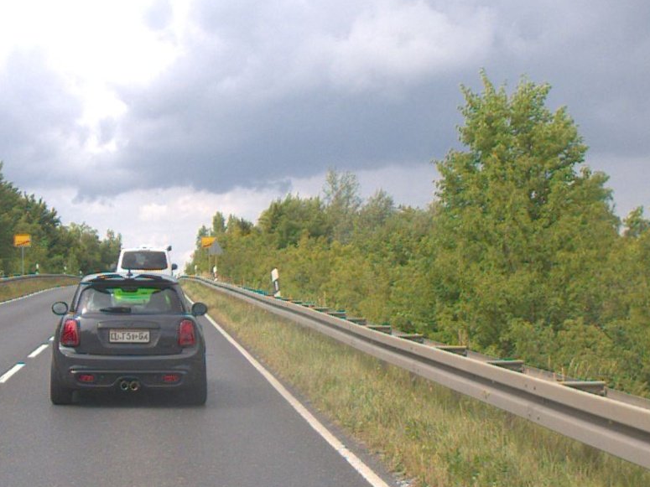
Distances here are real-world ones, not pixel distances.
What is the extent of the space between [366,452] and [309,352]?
9.07 meters

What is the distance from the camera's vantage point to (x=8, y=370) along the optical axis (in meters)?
18.9

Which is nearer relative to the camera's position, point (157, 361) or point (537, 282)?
point (157, 361)

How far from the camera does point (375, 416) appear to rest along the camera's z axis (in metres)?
13.0

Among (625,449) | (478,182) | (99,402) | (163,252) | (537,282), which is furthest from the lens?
(163,252)

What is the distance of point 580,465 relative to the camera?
8.97 metres

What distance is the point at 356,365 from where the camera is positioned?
1739 cm

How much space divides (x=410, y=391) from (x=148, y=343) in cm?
281

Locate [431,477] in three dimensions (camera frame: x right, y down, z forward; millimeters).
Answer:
(742, 1577, 9741)

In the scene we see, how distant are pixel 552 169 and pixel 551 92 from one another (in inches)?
140

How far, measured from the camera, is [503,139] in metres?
21.9

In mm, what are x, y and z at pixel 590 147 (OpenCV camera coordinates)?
(4122, -1423, 22006)

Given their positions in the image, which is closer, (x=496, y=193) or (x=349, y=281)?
(x=496, y=193)

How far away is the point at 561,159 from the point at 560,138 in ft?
9.60

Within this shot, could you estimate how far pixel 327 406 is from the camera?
47.9 feet

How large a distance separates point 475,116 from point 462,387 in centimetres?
1160

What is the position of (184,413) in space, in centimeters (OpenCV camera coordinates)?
(-147, 170, 1412)

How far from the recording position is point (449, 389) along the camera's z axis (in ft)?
45.7

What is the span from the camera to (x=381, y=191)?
7997 centimetres

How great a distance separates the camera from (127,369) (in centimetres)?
1402

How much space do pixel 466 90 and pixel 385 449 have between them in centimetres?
1219

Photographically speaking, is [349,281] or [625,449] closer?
[625,449]

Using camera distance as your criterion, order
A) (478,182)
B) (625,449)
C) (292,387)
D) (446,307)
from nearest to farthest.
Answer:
(625,449) → (292,387) → (446,307) → (478,182)
